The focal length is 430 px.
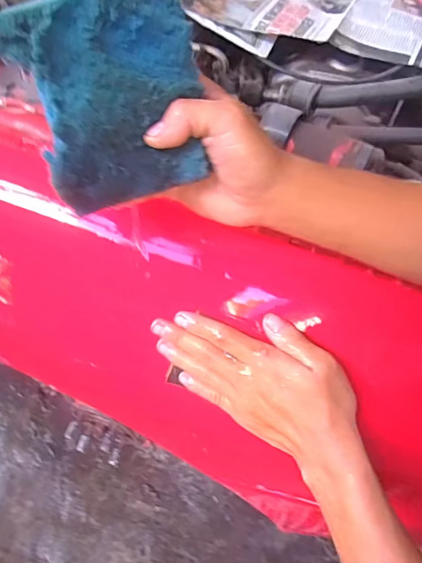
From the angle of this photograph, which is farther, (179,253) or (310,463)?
(179,253)

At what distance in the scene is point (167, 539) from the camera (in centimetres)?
107.3

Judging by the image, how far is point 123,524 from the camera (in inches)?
42.64

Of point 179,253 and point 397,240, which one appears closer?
point 397,240

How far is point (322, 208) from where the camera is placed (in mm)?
284

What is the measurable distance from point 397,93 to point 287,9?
0.758 ft

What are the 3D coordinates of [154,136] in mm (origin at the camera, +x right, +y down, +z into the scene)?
(-36, -84, 244)

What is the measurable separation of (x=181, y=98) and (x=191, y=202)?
7.1 cm

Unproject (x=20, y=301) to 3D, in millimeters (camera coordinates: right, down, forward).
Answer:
(-197, 19, 413)

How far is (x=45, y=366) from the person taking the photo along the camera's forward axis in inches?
15.87

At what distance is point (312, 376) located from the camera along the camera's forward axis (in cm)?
31.6

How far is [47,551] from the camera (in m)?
1.04

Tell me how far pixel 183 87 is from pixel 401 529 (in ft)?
1.01

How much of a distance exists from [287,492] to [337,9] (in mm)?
637

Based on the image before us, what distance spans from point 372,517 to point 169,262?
256mm

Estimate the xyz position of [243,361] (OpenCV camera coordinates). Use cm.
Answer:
(2.0, 5.9, 32.8)

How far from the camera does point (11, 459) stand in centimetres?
116.5

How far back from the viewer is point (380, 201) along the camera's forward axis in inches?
11.48

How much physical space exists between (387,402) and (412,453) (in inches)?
1.71

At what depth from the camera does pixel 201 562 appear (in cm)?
104.6
